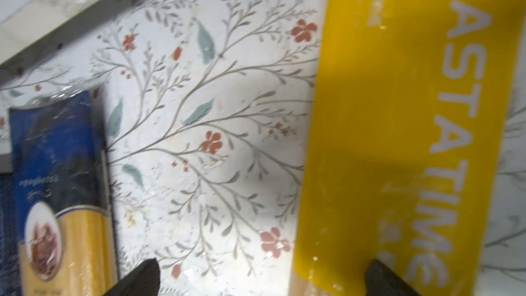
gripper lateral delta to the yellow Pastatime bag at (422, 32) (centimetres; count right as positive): 7
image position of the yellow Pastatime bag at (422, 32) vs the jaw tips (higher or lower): higher
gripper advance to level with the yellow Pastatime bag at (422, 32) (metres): 0.04
